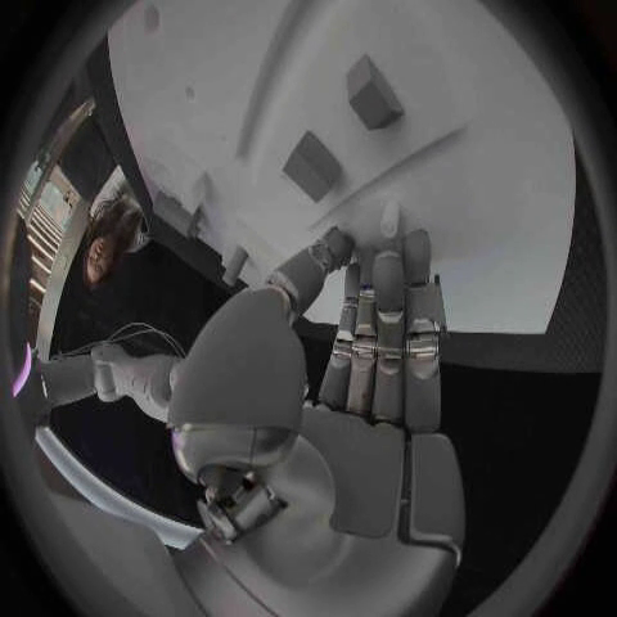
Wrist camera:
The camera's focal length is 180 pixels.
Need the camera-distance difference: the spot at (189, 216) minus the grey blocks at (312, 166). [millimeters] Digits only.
106

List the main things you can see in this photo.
Robot hand, grey blocks, white table, person

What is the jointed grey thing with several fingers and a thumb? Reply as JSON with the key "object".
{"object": "robot hand"}

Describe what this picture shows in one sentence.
A fisheye view from a robot's wrist shows its grey mechanical hand reaching over a white surface with grey blocks on it, while a person is visible off to the left.

